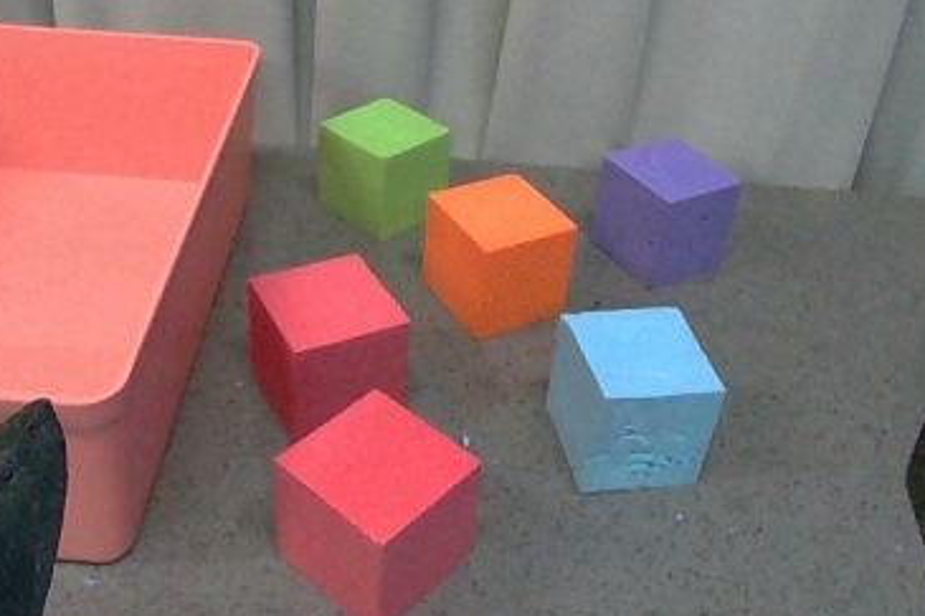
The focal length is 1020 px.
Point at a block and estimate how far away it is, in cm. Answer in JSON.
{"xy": [373, 487], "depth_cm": 38.8}
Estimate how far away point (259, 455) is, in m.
0.478
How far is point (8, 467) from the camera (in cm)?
8.6
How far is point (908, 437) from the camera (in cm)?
50.9
